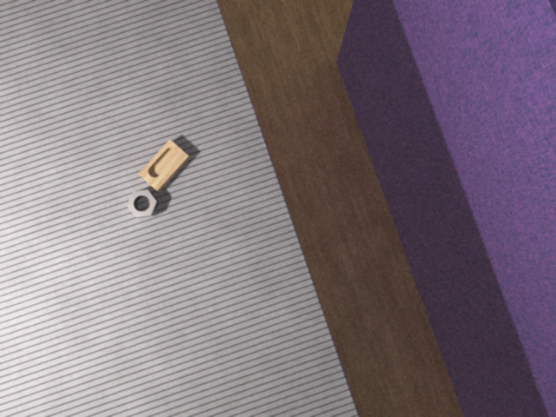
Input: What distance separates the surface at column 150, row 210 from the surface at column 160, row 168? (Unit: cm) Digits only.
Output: 6.8
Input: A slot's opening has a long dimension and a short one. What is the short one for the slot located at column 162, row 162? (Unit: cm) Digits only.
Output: 1.9
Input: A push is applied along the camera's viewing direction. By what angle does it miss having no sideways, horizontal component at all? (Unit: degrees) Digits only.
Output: 5
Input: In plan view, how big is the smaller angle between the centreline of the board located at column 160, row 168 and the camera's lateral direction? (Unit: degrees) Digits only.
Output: 49
